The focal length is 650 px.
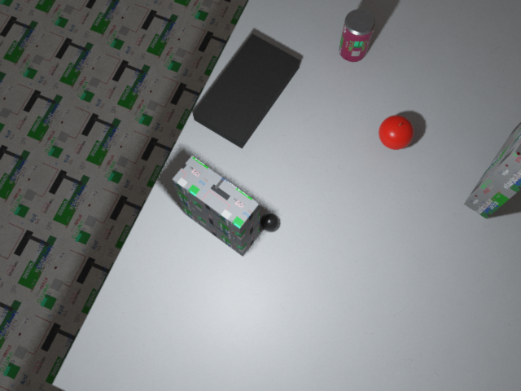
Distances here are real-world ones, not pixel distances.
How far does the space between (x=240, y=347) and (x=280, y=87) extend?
0.572 m

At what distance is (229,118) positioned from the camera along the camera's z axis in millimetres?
1429

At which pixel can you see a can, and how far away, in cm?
(356, 35), 140.4 cm

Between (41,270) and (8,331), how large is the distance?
223 mm

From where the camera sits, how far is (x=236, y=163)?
4.702ft

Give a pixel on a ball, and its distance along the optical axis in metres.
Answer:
(269, 221), 1.350 metres

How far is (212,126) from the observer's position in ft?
4.699

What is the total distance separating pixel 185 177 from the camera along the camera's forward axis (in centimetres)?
118.6

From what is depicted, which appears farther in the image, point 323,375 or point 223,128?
point 223,128

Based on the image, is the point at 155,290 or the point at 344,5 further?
the point at 344,5

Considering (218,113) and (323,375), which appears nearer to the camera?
(323,375)

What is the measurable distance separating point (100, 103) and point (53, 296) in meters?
0.724

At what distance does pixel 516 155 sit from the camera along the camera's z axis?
3.702ft

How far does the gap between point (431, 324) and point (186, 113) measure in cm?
135.1

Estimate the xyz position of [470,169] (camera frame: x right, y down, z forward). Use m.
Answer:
(0.463, -0.056, 1.430)

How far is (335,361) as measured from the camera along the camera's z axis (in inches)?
51.14

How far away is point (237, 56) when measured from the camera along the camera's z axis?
1.478 m

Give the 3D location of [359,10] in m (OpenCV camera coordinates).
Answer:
(0.216, -0.402, 1.416)

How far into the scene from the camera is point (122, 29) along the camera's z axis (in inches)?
98.26
